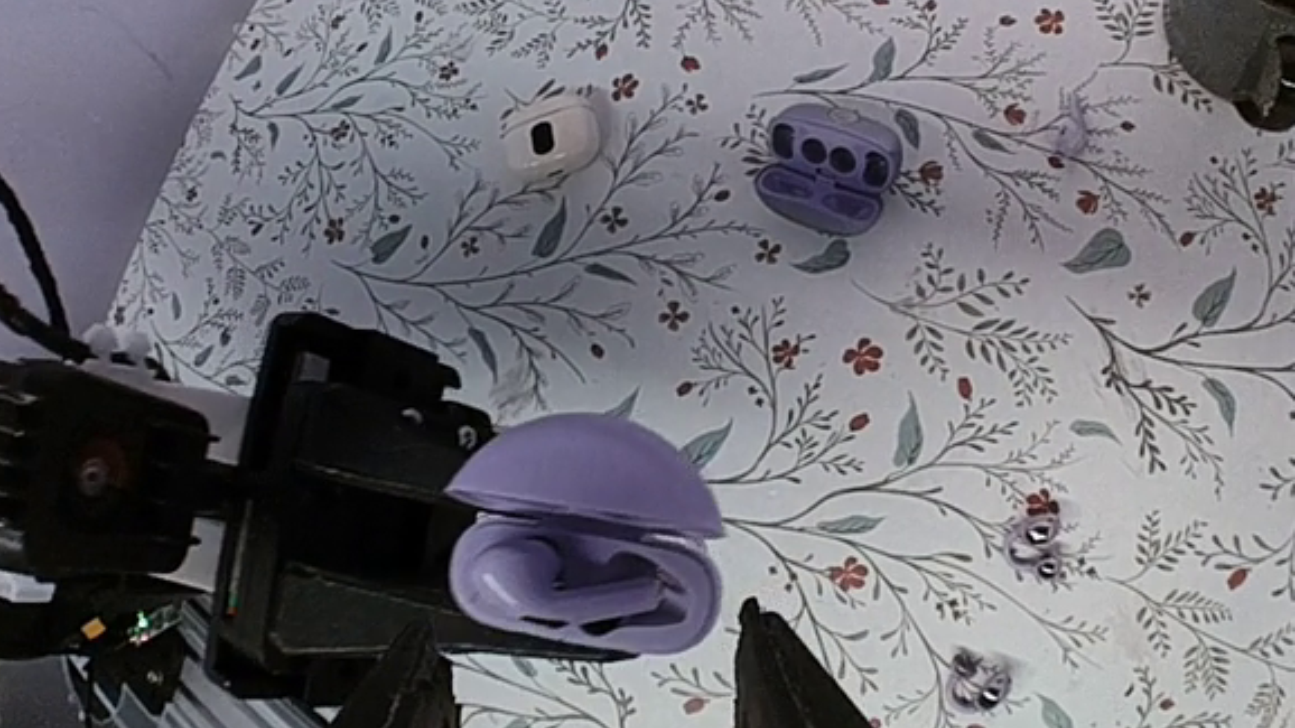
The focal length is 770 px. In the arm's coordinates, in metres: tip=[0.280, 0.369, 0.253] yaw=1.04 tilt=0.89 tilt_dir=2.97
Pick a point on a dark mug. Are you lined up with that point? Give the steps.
Dark mug: at (1202, 30)
Going straight down, the gripper lands at: (671, 624)
Error right in the image: about 0.220 m
Error up in the image: about 0.200 m
Image right, in the arm's axes = (cos(yaw), sin(yaw)) = (cos(1.04), sin(1.04)) = (0.506, 0.862)
Image up, in the arm's axes = (-sin(yaw), cos(yaw)) = (-0.862, 0.506)
Move = error right * image right + error up * image up = 0.220 * (0.506, 0.862) + 0.200 * (-0.862, 0.506) = (-0.061, 0.291) m
New position = tip + move = (0.280, 0.369) + (-0.061, 0.291) = (0.219, 0.660) m
Length of the move = sqrt((-0.061)^2 + 0.291^2) = 0.297 m
Lined up (within 0.02 m)? 0.297 >= 0.02, so no
